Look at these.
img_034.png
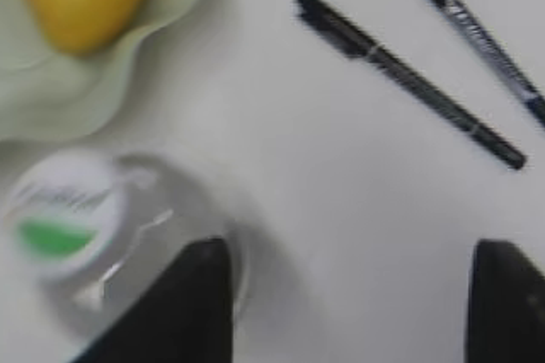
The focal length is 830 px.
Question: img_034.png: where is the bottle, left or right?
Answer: Left.

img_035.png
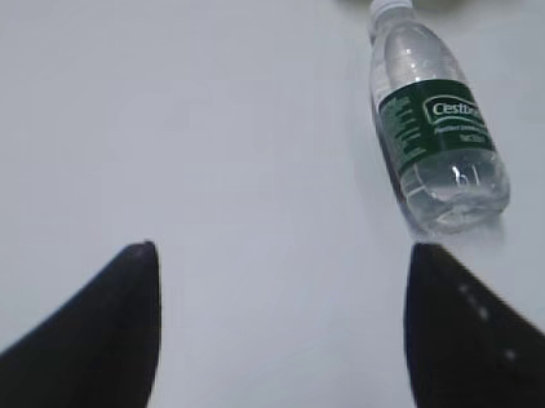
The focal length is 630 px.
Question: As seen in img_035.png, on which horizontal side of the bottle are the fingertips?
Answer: Left.

